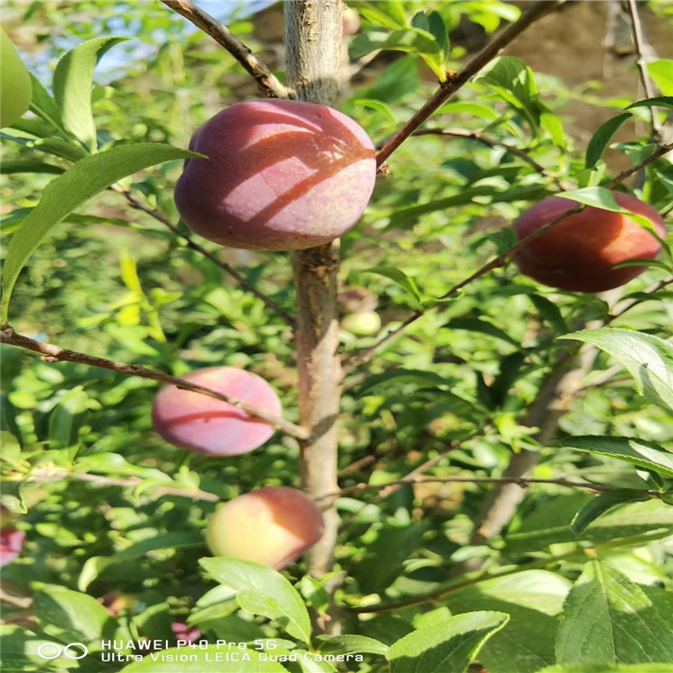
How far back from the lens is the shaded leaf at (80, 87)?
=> 9.4 inches
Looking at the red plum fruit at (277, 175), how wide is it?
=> 2.1 inches
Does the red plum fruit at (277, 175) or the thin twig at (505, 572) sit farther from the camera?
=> the thin twig
